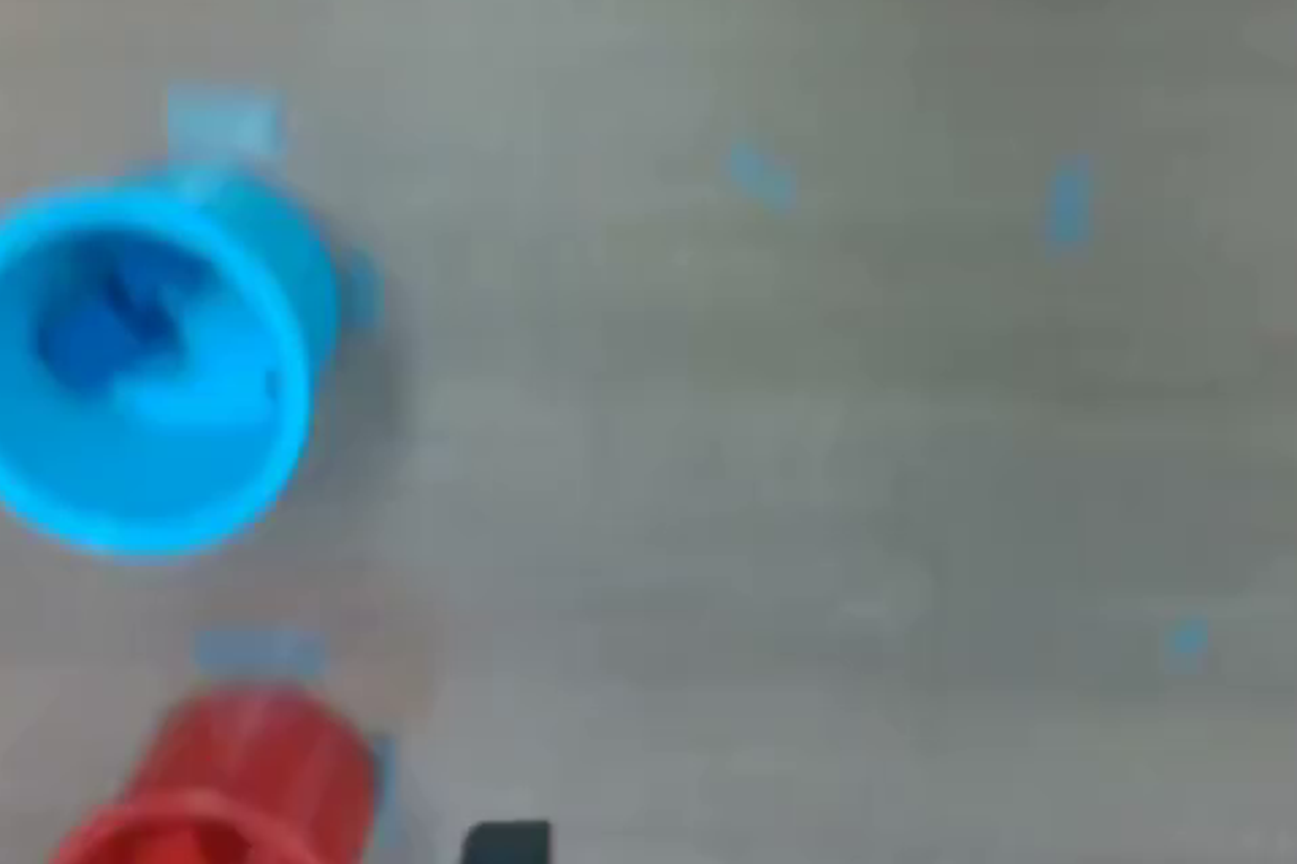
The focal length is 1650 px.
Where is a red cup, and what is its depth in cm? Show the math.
Pixel: (234, 770)
Edge pixels: (98, 809), (372, 809)
Size in pixels = 372 - 98 = 274 px
True size ≈ 9.3 cm
Distance = focal length * true size / size in pixels = 1650 * 9.3 / 274 = 56.0 cm
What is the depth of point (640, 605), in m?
0.548
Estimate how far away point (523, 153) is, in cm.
49.6
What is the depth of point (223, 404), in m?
0.520
